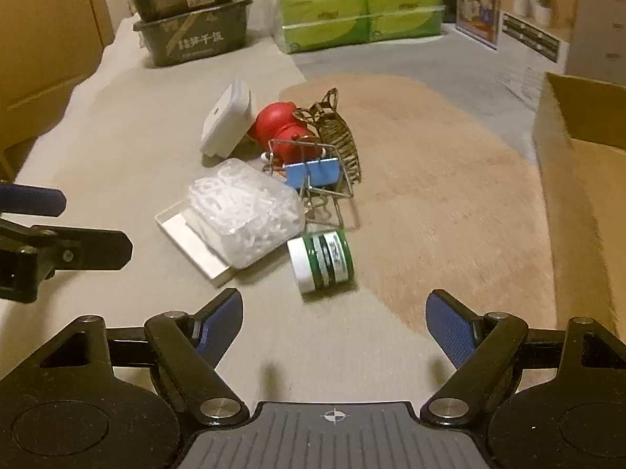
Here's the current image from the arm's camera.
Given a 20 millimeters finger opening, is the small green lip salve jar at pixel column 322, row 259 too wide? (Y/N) Y.
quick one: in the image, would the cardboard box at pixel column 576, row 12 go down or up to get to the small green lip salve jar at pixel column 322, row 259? Down.
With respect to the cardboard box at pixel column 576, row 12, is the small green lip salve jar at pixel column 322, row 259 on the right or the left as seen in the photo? Left.
